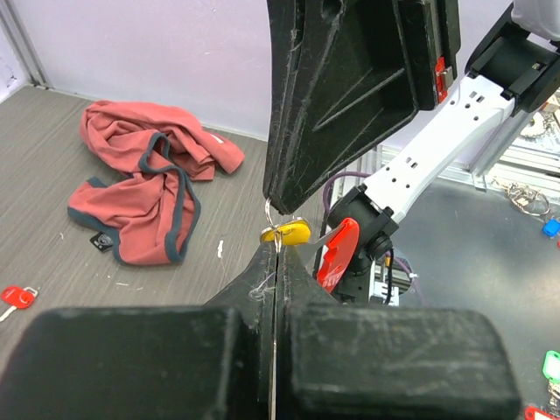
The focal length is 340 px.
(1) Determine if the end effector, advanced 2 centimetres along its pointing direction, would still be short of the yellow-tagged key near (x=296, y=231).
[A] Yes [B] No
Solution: [B]
